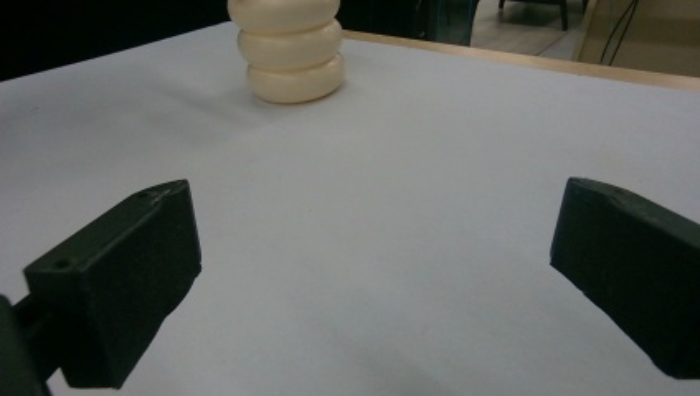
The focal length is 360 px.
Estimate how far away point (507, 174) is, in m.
0.235
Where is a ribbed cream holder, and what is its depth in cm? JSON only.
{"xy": [289, 50], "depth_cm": 31.6}
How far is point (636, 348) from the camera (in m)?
0.138
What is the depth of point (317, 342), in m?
0.154
